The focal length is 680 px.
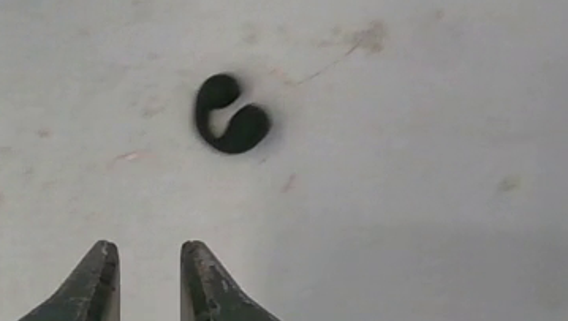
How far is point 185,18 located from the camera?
22.4 cm

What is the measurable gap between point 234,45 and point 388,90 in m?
0.055

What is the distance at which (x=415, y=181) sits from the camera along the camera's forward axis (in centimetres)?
24.8

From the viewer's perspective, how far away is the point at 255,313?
0.104 metres

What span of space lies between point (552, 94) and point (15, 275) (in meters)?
0.195

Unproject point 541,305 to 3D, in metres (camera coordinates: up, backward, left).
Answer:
(-0.052, -0.263, -0.090)

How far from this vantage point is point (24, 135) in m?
0.214

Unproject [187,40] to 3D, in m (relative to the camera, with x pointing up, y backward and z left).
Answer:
(0.040, -0.225, 0.032)

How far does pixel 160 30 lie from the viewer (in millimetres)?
223

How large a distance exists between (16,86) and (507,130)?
0.552 ft

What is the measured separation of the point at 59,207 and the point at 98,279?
4.46 inches

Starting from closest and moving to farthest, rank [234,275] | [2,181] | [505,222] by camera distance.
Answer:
[2,181], [234,275], [505,222]

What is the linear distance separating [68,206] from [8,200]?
2.0 centimetres

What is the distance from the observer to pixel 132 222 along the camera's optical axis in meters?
0.225

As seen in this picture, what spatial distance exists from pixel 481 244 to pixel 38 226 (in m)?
0.154

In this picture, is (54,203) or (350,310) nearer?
(54,203)

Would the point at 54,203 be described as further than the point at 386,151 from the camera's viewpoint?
No

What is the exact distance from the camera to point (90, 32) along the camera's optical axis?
217 mm

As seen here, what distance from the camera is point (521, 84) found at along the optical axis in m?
0.254

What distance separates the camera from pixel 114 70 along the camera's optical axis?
220 mm

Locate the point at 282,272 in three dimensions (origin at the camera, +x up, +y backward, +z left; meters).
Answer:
(-0.039, -0.239, 0.001)

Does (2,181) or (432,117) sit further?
(432,117)

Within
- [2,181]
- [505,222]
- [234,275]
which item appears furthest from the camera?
[505,222]
